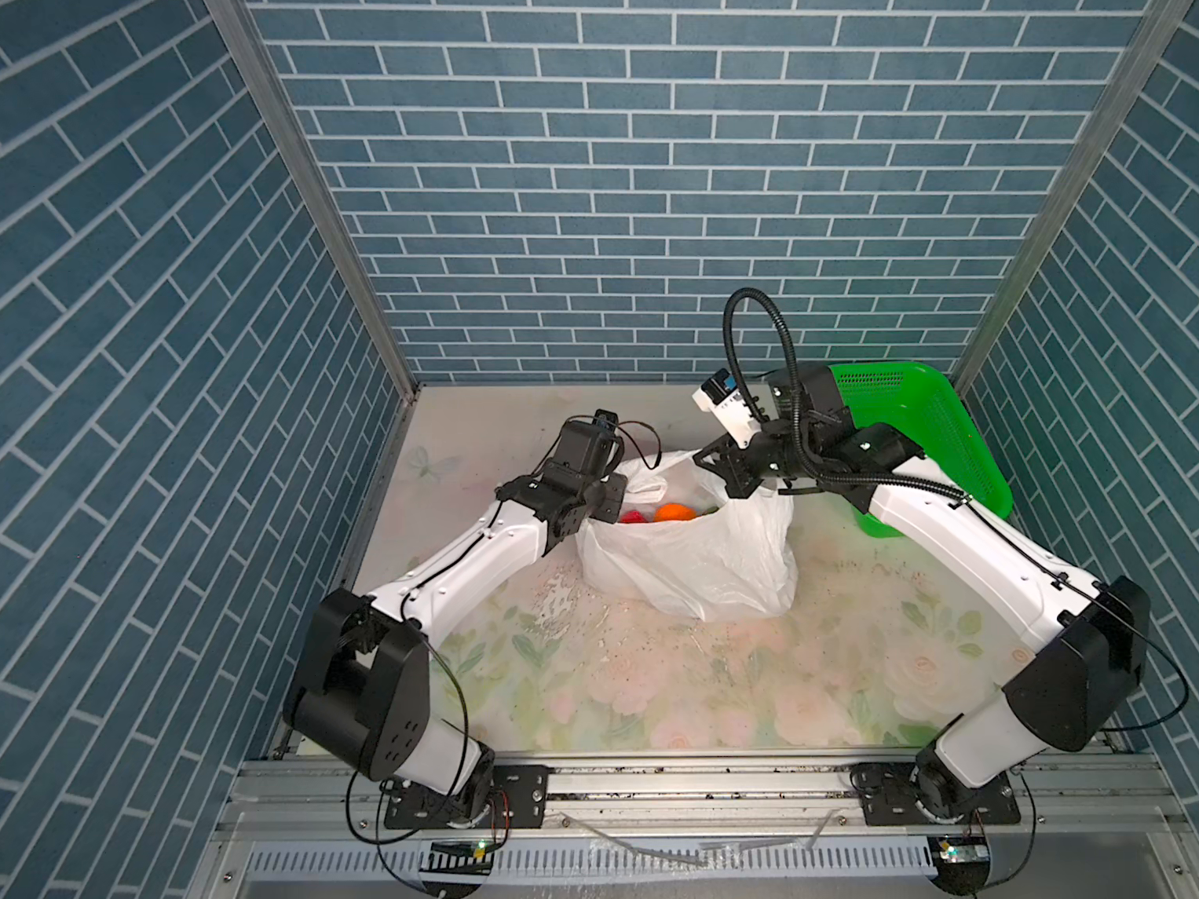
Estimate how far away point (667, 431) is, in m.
1.176
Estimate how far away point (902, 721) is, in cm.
82.0
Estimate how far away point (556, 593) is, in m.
0.937
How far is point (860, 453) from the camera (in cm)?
56.0
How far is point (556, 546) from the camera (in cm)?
63.8
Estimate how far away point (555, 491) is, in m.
0.632
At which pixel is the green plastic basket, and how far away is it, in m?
(965, 457), 1.043 m
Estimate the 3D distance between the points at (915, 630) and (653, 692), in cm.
41.9
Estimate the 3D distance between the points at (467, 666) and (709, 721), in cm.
36.7
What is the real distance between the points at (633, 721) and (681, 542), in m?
0.261
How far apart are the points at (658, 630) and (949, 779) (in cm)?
42.3
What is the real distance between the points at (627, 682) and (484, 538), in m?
0.419
